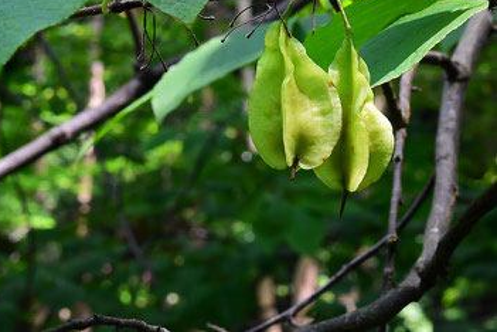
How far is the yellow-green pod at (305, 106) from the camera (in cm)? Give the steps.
Opposite edges: (285, 29), (287, 166)
Physical size ≈ 3.5 cm
Size in the image = √((287 − 285)² + (166 − 29)²) = 137 px
Focal length ≈ 1300 px
Depth = focal length × physical size / size in the image = 1300 × 3.5 / 137 = 33.2 cm
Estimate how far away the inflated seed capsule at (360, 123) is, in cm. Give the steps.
Opposite edges: (349, 37), (329, 187)
Physical size ≈ 3.9 cm
Size in the image = √((349 − 329)² + (187 − 37)²) = 151 px
Depth = focal length × physical size / size in the image = 1300 × 3.9 / 151 = 33.6 cm
